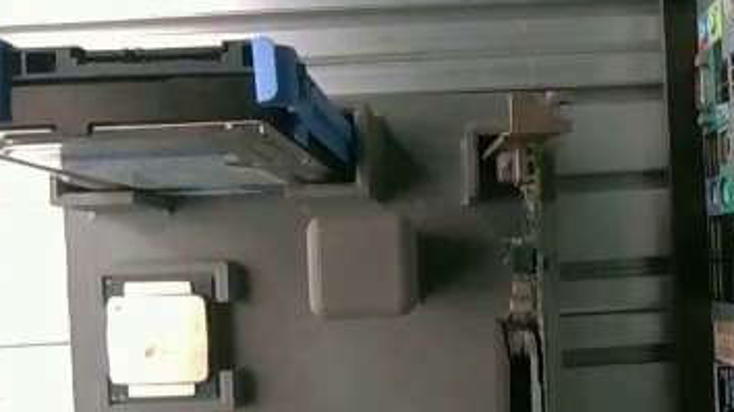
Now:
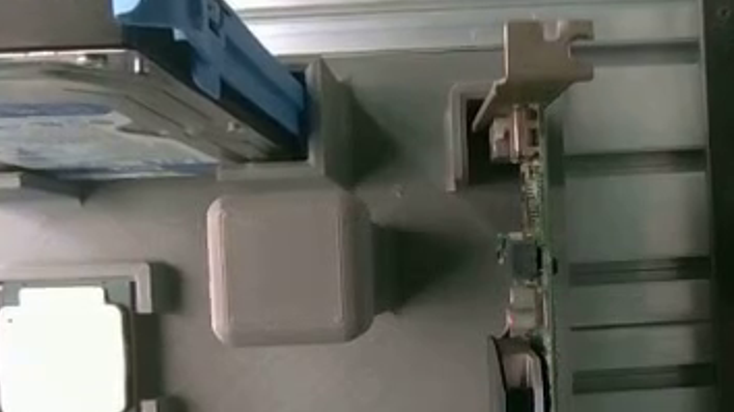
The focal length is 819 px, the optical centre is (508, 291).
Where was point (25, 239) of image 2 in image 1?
[127, 242]
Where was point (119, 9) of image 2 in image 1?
[261, 98]
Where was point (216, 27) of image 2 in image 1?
[308, 98]
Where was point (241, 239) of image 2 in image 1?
[331, 246]
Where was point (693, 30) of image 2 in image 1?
[658, 75]
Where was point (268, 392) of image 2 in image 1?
[319, 365]
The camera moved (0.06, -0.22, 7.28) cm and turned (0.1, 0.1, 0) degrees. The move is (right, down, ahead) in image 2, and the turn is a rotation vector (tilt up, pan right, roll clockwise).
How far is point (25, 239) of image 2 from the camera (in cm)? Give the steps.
In image 1: (127, 242)
Lens distortion: small
Without the rotation = (127, 242) rotated by (-0.1, -0.1, 0) degrees = (125, 243)
Parallax in x = 125 - 25 = 100 px
Pixels from centre = 125 - 508 = -383 px
Depth = (focal length × move right - pixels from centre × move ahead) / parallax = (819 × 0.06 - (-383) × 7.28) / 100 = (49.14 - (-2788.24)) / 100 = 2837.38 / 100 = 28.4 cm
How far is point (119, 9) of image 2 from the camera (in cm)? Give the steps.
In image 1: (261, 98)
Lens distortion: small
Without the rotation = (261, 98) rotated by (-0.1, -0.1, 0) degrees = (260, 99)
Parallax in x = 260 - 119 = 141 px
Pixels from centre = 260 - 508 = -248 px
Depth = (focal length × move right - pixels from centre × move ahead) / parallax = (819 × 0.06 - (-248) × 7.28) / 141 = (49.14 - (-1805.44)) / 141 = 1854.58 / 141 = 13.2 cm
